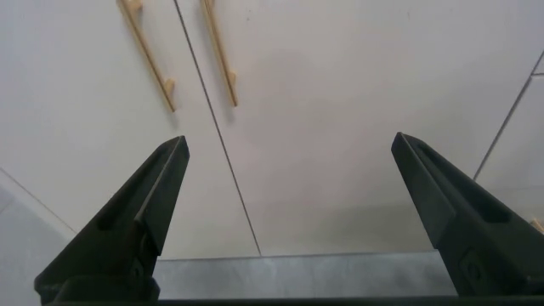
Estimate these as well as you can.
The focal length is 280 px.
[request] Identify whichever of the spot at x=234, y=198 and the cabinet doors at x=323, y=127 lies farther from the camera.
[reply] spot at x=234, y=198
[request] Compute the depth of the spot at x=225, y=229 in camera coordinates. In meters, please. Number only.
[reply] 0.594
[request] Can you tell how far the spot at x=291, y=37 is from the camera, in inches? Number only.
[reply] 11.8
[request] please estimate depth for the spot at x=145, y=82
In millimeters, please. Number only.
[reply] 343
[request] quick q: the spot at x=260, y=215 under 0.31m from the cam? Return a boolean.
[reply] False
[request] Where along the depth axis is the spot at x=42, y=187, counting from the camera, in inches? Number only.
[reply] 19.9
